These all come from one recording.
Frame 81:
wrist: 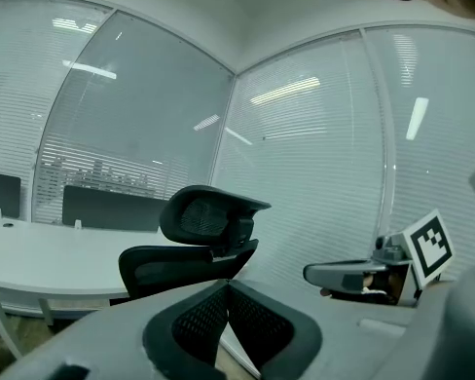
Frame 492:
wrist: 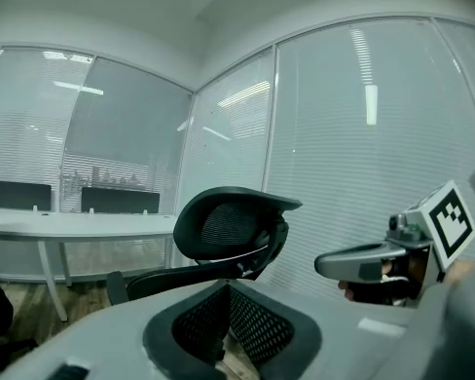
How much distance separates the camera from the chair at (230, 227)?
It's 0.287m away.
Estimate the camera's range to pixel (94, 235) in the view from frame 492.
0.685m or so.
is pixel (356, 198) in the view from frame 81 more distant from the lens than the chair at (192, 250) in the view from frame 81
yep
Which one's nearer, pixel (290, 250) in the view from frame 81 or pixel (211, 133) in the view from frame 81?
The nearer one is pixel (290, 250) in the view from frame 81.
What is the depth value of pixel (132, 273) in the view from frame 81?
About 0.270m.
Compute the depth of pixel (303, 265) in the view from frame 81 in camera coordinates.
Looks like 0.638m.
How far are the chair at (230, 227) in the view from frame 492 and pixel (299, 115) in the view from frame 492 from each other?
My estimate is 0.871m.
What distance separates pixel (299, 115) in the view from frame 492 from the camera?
It's about 0.846m away.
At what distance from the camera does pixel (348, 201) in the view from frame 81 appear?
Around 0.580m.
